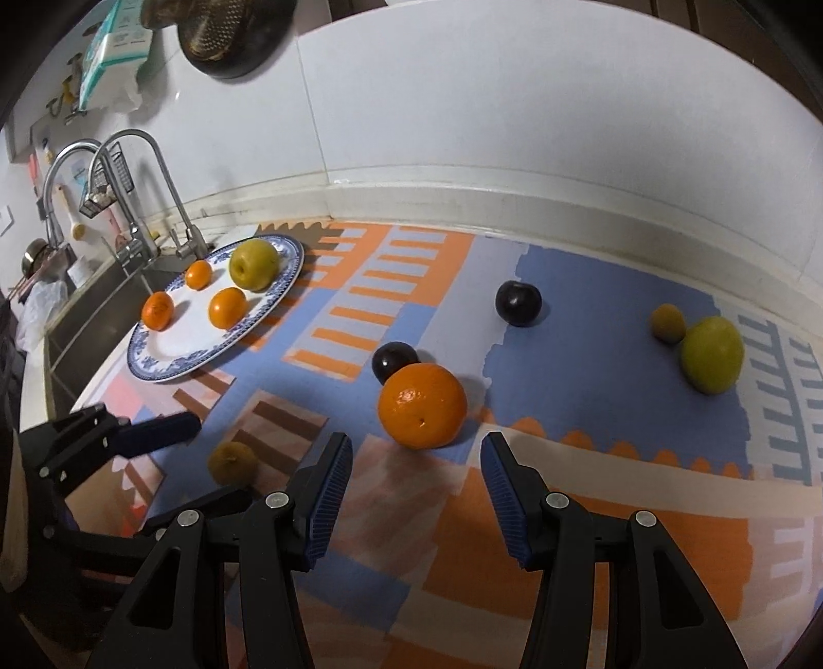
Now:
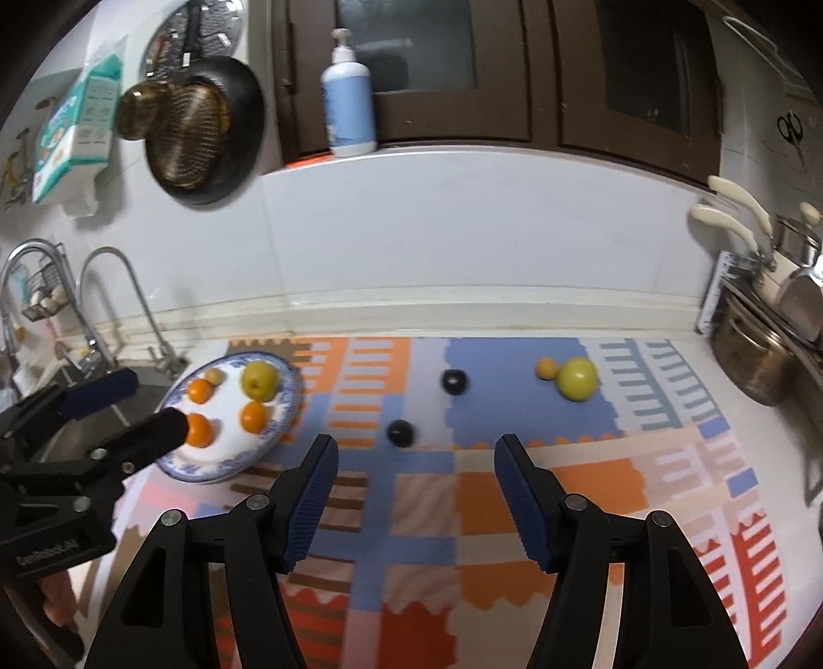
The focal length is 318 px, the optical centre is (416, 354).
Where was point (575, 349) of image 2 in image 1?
[709, 309]
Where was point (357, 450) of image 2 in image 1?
[331, 379]
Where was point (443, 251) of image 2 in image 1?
[533, 122]
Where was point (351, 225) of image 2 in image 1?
[405, 81]
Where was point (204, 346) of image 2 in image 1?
[236, 232]
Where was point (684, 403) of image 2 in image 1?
[818, 448]
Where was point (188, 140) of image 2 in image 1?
[215, 14]
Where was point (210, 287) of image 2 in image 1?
[248, 166]
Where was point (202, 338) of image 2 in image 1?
[238, 223]
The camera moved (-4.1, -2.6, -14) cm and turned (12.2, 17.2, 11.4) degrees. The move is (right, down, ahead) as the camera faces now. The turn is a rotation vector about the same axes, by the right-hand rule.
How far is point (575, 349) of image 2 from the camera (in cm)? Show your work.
In image 1: (709, 309)
Lens distortion: too large to triangulate
Depth by eye ≈ 40.0 cm
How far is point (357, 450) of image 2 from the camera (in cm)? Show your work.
In image 1: (331, 379)
Lens distortion: small
With the camera's turn undone = (331, 379) rotated by (-12.2, -17.2, -11.4) degrees = (225, 489)
Disparity in x = 225 - 357 = -132 px
Pixels from centre = 225 - 416 = -191 px
Depth = (focal length · move right - pixels from centre · move ahead) / disparity = (318 · (-4.1) - (-191) · (-14)) / (-132) = (-1303.8 - 2674) / (-132) = -3977.8 / (-132) = 30.1 cm
